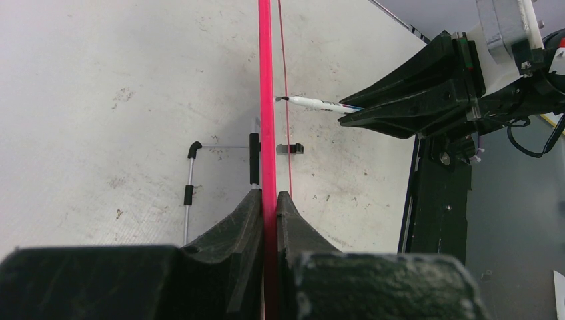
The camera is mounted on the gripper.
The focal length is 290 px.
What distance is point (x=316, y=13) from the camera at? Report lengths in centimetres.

58.6 cm

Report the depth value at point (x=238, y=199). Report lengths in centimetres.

40.8 cm

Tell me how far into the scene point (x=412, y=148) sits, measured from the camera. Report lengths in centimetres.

58.6 cm

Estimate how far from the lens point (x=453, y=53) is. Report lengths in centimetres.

24.4 cm

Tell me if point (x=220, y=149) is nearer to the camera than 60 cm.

Yes

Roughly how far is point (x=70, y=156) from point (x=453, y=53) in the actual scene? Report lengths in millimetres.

419 mm

